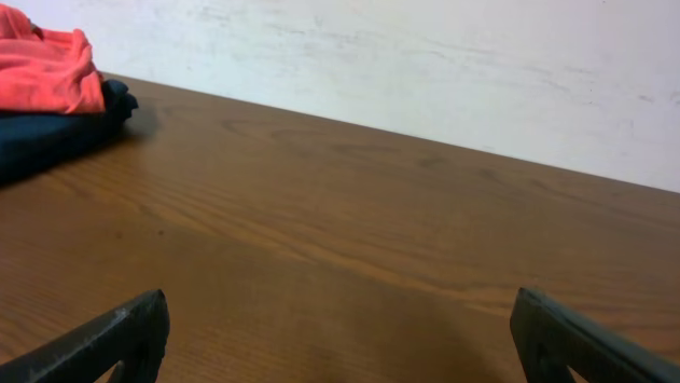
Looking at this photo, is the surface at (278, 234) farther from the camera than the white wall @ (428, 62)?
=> no
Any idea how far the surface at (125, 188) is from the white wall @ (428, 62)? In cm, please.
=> 45 cm
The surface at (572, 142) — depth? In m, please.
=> 0.54 m
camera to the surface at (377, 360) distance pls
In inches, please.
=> 10 in
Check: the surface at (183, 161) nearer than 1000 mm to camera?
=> yes
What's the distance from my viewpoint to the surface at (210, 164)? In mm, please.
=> 464 mm
